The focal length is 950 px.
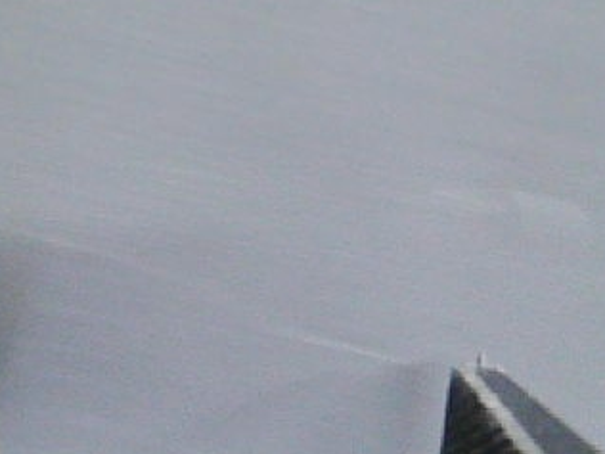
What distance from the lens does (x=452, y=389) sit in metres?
0.116

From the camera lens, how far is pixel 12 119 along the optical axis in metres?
0.119

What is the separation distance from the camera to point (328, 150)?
129mm

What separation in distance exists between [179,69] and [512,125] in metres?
0.047

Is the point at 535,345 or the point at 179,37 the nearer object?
the point at 179,37

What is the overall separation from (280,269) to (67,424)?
3.8 centimetres

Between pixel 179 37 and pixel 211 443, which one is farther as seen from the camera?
pixel 211 443

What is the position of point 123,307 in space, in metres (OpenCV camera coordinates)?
(-0.024, 0.011, 0.128)

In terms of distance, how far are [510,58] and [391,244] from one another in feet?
0.099

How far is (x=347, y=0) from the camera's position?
0.124 metres

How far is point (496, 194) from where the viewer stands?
13.6 centimetres

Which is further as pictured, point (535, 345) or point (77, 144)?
point (535, 345)

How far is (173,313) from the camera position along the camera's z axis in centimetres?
13.0

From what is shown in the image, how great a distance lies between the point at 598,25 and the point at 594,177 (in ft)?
0.070

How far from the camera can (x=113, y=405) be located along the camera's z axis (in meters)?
0.136

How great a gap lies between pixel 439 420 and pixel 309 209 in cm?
3.7

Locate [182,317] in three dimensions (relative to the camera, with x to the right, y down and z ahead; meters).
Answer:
(-0.017, 0.013, 0.131)

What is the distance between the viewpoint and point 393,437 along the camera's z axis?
14.6 cm

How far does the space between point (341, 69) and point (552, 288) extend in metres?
0.046

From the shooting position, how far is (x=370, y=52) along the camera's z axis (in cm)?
12.6

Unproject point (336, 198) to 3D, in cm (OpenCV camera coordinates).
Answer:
(0.5, -0.4, 13.2)
